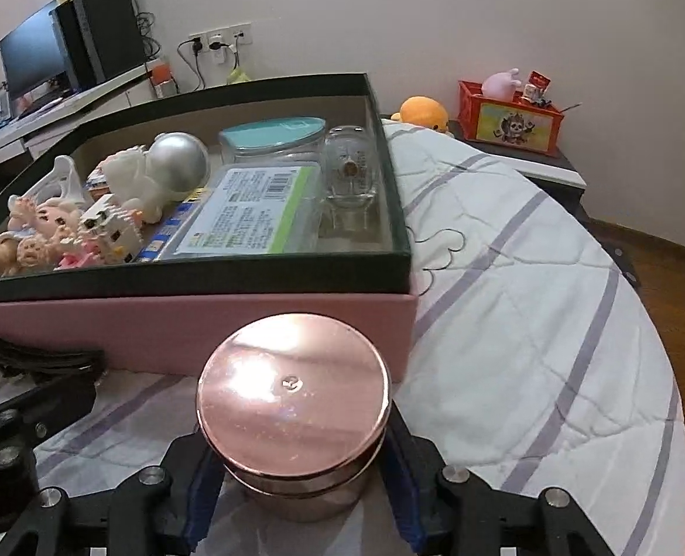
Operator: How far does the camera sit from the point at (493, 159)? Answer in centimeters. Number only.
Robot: 26.5
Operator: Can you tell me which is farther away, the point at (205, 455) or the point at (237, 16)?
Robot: point at (237, 16)
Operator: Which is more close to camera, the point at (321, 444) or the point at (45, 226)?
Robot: point at (321, 444)
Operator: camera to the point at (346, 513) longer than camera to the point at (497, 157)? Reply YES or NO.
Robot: NO.
